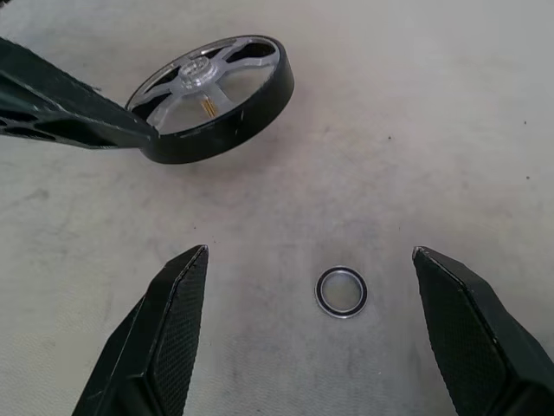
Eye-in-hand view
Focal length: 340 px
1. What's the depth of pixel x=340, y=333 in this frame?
The depth is 12.7 centimetres.
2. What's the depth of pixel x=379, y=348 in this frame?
The depth is 12.1 centimetres.
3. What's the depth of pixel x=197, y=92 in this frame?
The depth is 18.7 centimetres.
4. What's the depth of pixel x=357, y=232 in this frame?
The depth is 15.0 centimetres.
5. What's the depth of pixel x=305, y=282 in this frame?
The depth is 14.1 centimetres.
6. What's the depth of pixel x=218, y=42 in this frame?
The depth is 19.6 centimetres.
